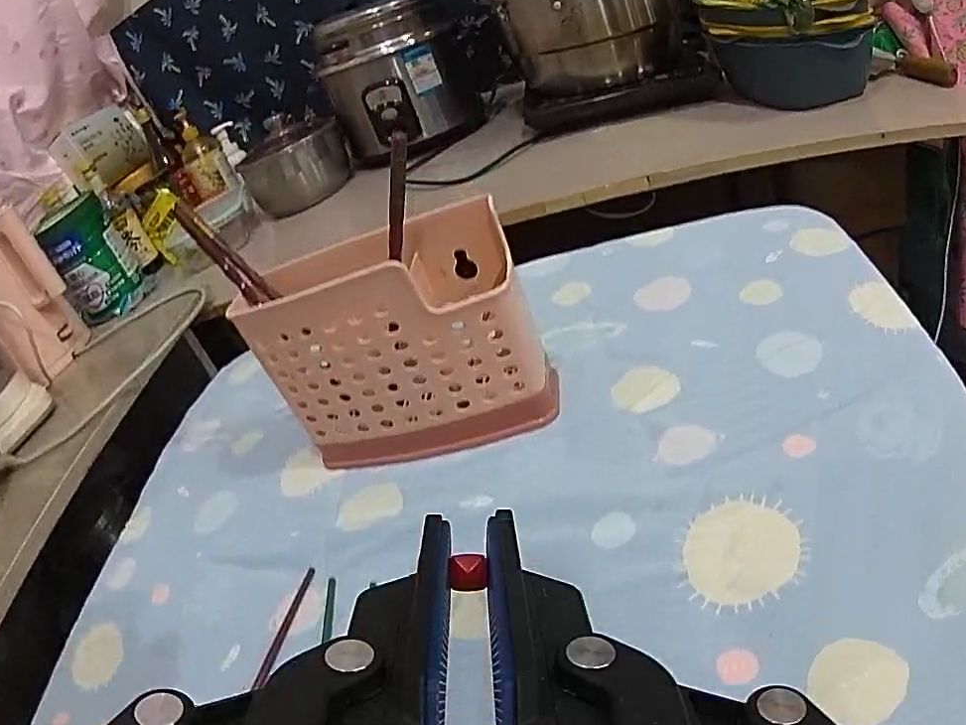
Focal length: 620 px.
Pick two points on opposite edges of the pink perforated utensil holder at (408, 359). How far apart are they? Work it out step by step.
Real size ≈ 15.9 cm
Edge pixels: (352, 239), (431, 455)
Apparent size = √((431 − 352)² + (455 − 239)²) = 230 px
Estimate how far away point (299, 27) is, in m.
1.05
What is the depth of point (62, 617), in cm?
67.7
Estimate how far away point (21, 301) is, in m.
0.68
